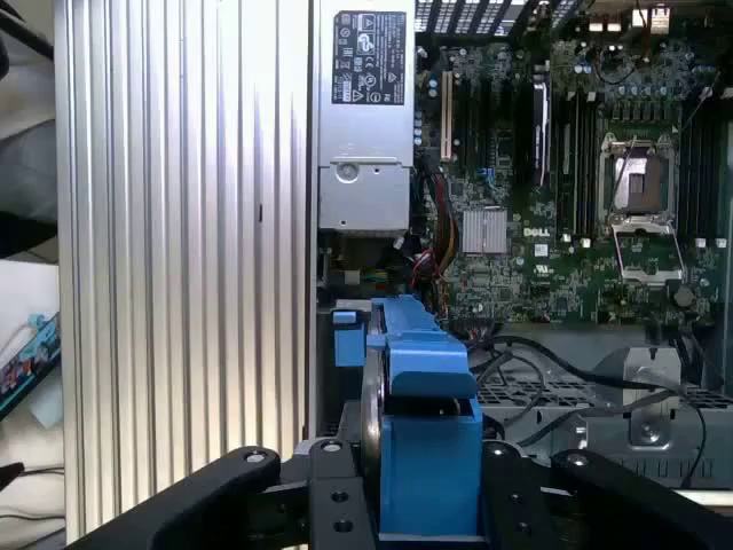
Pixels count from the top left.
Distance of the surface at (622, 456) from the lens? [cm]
38.8 cm.
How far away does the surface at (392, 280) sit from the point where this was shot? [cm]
Roughly 40.7 cm from the viewpoint.
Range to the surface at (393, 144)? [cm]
31.4 cm, roughly.
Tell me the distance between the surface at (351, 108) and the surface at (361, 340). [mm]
About 164 mm apart.
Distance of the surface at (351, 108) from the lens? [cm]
Close to 31.3 cm.
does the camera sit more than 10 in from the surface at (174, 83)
yes
